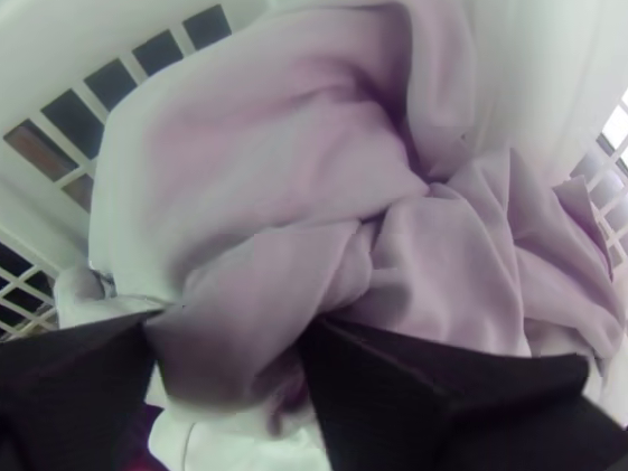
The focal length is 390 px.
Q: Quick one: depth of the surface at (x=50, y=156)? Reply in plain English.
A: From the viewpoint of this photo, the surface at (x=50, y=156) is 12.7 centimeters away.
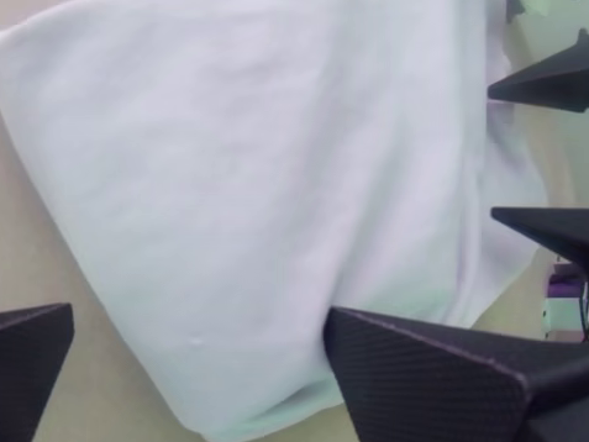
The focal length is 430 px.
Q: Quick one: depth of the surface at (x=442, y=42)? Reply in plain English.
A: From the viewpoint of this photo, the surface at (x=442, y=42) is 15.7 centimeters away.
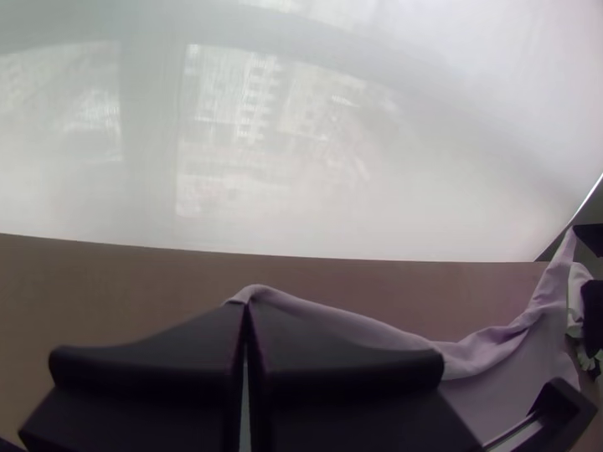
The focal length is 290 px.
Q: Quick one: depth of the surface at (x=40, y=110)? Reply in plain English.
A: From the viewpoint of this photo, the surface at (x=40, y=110) is 23.3 centimeters away.
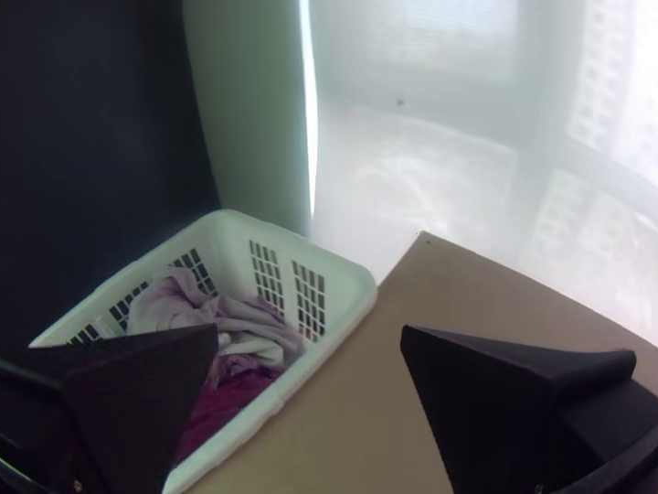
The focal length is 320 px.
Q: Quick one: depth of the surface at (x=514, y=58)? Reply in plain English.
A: From the viewpoint of this photo, the surface at (x=514, y=58) is 41.4 centimeters away.
